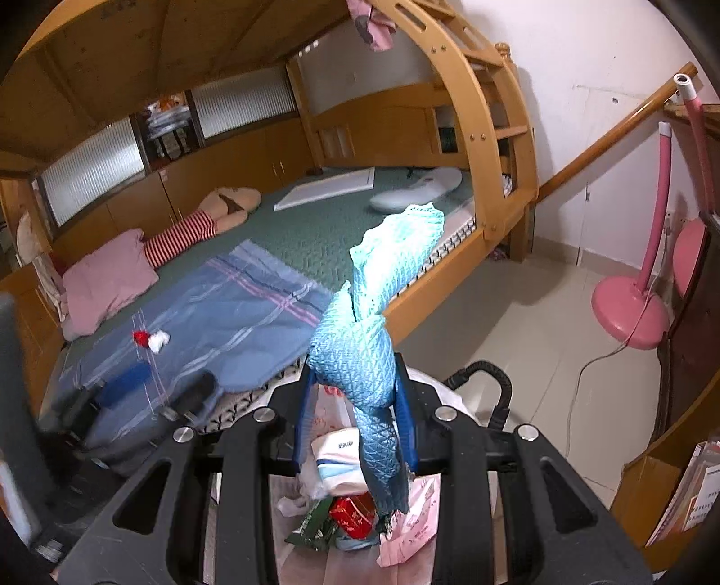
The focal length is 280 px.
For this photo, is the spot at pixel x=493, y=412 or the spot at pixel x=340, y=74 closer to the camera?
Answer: the spot at pixel x=493, y=412
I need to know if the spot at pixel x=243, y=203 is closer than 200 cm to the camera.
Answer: yes
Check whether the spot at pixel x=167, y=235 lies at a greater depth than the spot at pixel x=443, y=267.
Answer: yes
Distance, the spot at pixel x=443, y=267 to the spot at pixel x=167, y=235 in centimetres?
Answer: 127.7 cm
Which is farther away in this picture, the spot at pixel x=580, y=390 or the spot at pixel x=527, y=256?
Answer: the spot at pixel x=527, y=256
